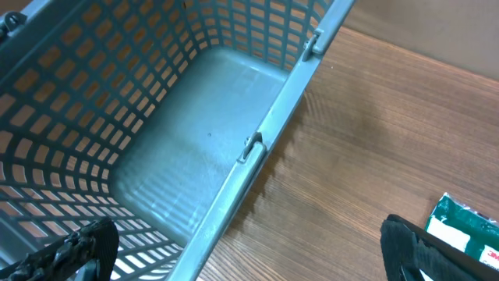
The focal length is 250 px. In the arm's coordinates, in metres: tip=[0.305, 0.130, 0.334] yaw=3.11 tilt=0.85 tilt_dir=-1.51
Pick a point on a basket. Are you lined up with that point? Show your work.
Basket: at (153, 86)
Going straight down, the gripper lands at: (270, 241)
Offset right in the image ≈ -0.201 m
Offset up in the image ≈ 0.254 m
Image right, in the arm's axes = (cos(yaw), sin(yaw)) = (cos(3.11), sin(3.11)) = (-1.000, 0.032)
Image up, in the arm's axes = (-sin(yaw), cos(yaw)) = (-0.032, -1.000)
Move = offset right × image right + offset up × image up = -0.201 × (-1.000, 0.032) + 0.254 × (-0.032, -1.000) = (0.193, -0.260) m
Target = tip + move = (0.305, 0.130) + (0.193, -0.260) = (0.498, -0.130) m
Length of the move = √(0.193² + (-0.260)²) = 0.324 m
Lined up (within 0.02 m)? 0.324 ≥ 0.02, so no
